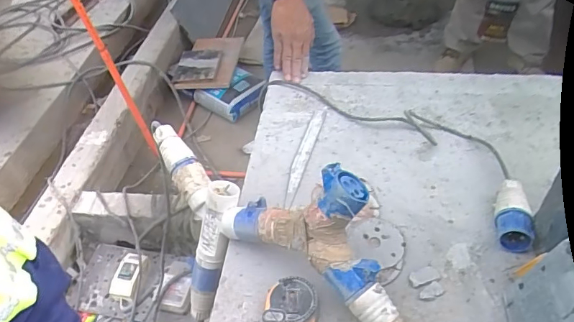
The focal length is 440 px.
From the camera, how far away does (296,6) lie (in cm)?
88.5

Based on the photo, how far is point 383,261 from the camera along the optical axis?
0.611 metres

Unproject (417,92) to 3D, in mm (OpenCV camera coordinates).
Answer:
(254, -134, 860)

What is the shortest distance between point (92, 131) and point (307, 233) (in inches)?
51.63

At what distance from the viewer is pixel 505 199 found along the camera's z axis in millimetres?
637

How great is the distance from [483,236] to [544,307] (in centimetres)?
16.1

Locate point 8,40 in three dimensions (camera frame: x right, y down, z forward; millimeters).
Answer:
(-1527, -662, 2424)

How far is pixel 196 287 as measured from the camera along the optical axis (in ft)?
2.384

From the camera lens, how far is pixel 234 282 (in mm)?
623

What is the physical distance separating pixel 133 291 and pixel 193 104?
87.5 cm

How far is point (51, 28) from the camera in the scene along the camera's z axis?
2.307 metres

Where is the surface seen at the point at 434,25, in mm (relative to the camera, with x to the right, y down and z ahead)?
(651, -600, 1952)

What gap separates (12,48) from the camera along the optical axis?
2.365m

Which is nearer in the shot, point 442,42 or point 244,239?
point 244,239

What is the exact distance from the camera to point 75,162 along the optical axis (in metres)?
1.527

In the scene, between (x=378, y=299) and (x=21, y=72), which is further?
(x=21, y=72)

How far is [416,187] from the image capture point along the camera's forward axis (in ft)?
2.320

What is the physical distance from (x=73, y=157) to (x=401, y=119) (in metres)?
1.208

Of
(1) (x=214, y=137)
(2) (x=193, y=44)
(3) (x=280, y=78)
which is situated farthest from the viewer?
(2) (x=193, y=44)

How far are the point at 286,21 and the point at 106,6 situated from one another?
6.474ft

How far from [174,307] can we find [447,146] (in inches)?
35.60

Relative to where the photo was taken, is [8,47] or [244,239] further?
[8,47]

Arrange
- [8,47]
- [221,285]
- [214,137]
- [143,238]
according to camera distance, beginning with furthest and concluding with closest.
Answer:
[8,47], [214,137], [143,238], [221,285]
